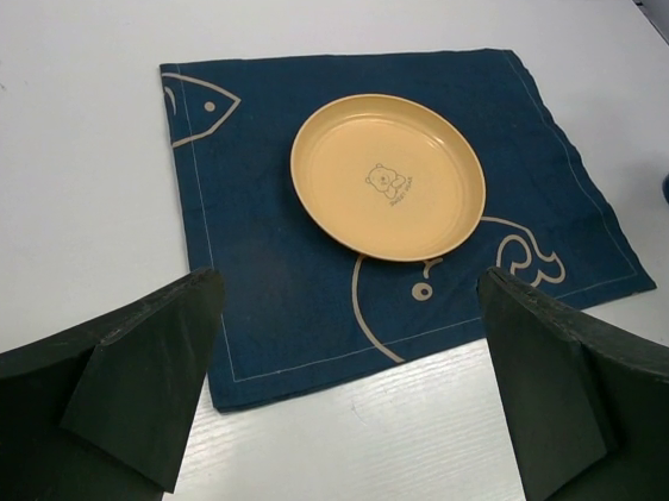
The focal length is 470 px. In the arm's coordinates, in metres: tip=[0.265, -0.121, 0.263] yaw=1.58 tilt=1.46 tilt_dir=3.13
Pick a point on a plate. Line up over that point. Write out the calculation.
Plate: at (385, 174)
Spot straight below the gripper: (292, 414)
Error right in the image ≈ 0.075 m
Error up in the image ≈ 0.235 m
Image right, in the arm's axes = (cos(yaw), sin(yaw)) = (cos(1.58), sin(1.58)) = (-0.009, 1.000)
Image up, in the arm's axes = (-sin(yaw), cos(yaw)) = (-1.000, -0.009)
Move = error right × image right + error up × image up = 0.075 × (-0.009, 1.000) + 0.235 × (-1.000, -0.009) = (-0.236, 0.073) m
New position = tip + move = (0.265, -0.121) + (-0.236, 0.073) = (0.029, -0.048) m
Distance to move = √((-0.236)² + 0.073²) = 0.247 m
Lined up before the move (within 0.02 m)? 0.247 ≥ 0.02, so no
